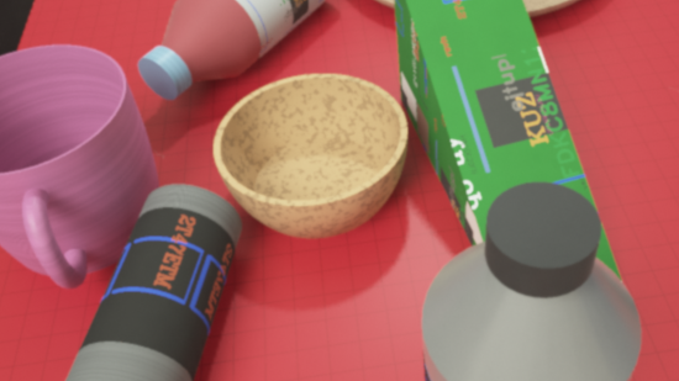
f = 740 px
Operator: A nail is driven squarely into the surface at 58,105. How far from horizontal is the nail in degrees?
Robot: approximately 4°
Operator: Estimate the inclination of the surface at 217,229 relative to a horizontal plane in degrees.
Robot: approximately 58°
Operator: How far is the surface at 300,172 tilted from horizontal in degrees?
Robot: approximately 0°
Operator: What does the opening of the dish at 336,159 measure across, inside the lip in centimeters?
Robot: approximately 9 centimetres
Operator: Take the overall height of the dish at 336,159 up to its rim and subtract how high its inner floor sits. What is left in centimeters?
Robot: approximately 4 centimetres
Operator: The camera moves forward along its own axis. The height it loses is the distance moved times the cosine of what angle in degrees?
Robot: approximately 44°
